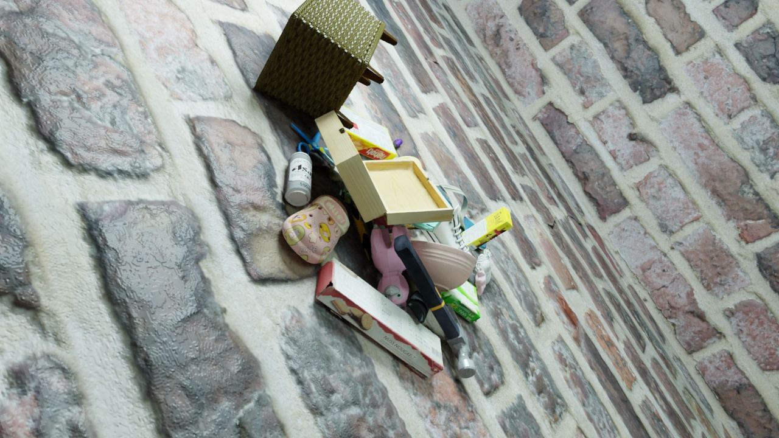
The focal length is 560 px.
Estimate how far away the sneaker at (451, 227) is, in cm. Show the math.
Opposite edges: (440, 184), (473, 257)
Real size across the line of sight ≈ 18.9 cm
Size in pixels = sqrt((473 - 440)^2 + (257 - 184)^2) = 80 px
Depth = focal length * real size / size in pixels = 560 * 18.9 / 80 = 132.3 cm
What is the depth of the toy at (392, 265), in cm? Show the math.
Opposite edges: (394, 225), (397, 305)
Real size across the line of sight ≈ 14.9 cm
Size in pixels = sqrt((397 - 394)^2 + (305 - 225)^2) = 80 px
Depth = focal length * real size / size in pixels = 560 * 14.9 / 80 = 104.3 cm
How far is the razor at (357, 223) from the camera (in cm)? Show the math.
Opposite edges: (340, 190), (372, 259)
Real size across the line of sight ≈ 14.3 cm
Size in pixels = sqrt((372 - 340)^2 + (259 - 190)^2) = 76 px
Depth = focal length * real size / size in pixels = 560 * 14.3 / 76 = 105.4 cm
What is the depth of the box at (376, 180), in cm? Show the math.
Opposite edges: (331, 111), (412, 224)
Real size across the line of sight ≈ 25.9 cm
Size in pixels = sqrt((412 - 331)^2 + (224 - 111)^2) = 139 px
Depth = focal length * real size / size in pixels = 560 * 25.9 / 139 = 104.3 cm
